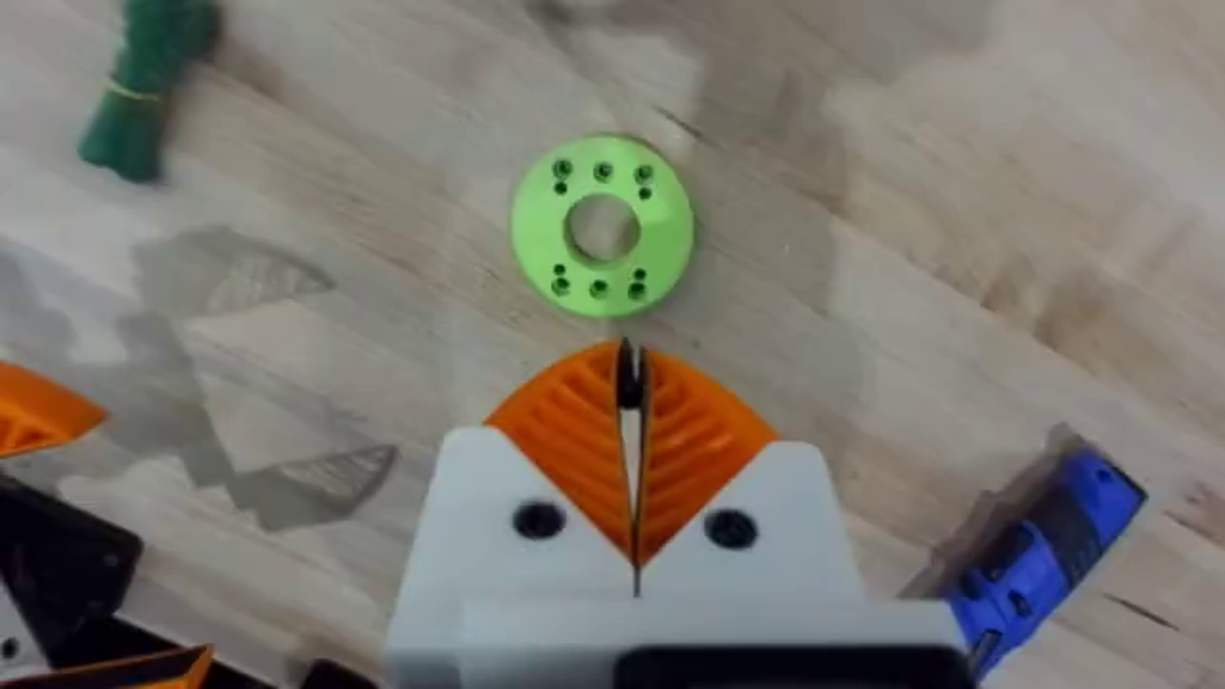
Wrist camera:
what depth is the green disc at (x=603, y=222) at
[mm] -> 358 millimeters
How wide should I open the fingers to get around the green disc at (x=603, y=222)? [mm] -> 89 millimeters
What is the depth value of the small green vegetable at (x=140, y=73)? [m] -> 0.32 meters
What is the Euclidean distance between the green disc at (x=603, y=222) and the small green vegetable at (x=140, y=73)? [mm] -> 223 millimeters
